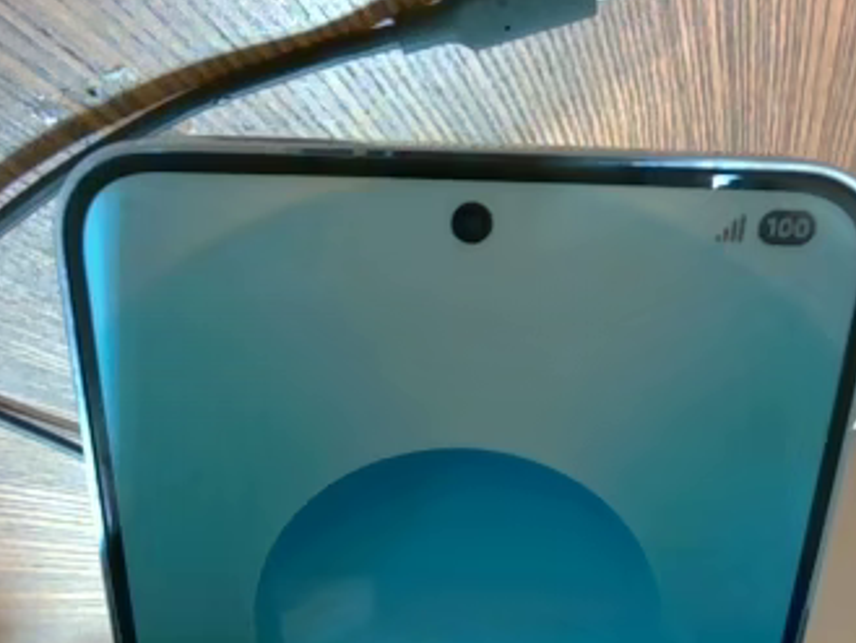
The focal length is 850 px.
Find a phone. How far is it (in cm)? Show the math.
Position in the image: (467, 370)
Opposite edges: (100, 510), (826, 510)
Size in pixels = 826 - 100 = 726 px
Actual size ≈ 6.8 cm
Depth = focal length * actual size / size in pixels = 850 * 6.8 / 726 = 8.0 cm
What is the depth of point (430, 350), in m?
0.07
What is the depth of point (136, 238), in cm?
7.0
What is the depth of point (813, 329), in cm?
7.1
